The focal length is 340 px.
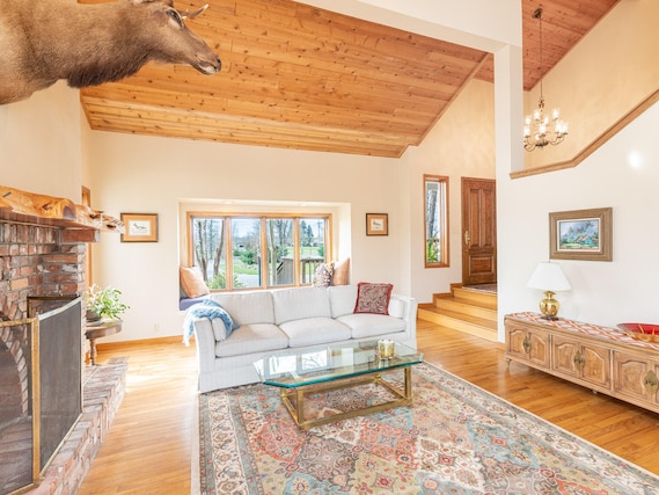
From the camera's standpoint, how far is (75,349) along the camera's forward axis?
200cm

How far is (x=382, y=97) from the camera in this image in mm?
4962

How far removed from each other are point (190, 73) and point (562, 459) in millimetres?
4875

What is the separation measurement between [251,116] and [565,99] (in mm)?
5534

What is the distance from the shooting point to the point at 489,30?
393cm

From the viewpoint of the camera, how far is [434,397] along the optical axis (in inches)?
113

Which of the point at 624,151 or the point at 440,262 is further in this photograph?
the point at 440,262

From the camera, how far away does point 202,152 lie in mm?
4899

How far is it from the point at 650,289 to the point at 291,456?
3.13 meters

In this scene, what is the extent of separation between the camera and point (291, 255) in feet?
19.9

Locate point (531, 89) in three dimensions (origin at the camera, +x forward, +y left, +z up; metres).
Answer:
(6.61, -3.96, 3.09)

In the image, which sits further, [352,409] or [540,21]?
[540,21]

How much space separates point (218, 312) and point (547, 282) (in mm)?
3152

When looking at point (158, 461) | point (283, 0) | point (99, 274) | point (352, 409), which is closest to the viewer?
point (158, 461)

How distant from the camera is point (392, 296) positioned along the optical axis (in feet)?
13.8

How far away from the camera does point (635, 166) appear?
288cm

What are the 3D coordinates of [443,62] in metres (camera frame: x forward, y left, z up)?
(4.77, -1.60, 2.62)

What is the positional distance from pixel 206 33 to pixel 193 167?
5.91 ft

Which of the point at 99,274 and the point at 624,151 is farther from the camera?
the point at 99,274

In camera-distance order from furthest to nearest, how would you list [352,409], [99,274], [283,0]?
[99,274] → [283,0] → [352,409]

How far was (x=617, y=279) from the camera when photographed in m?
3.01

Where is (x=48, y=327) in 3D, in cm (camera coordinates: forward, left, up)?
(157, 129, -37)

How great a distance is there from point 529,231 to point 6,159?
4415 millimetres
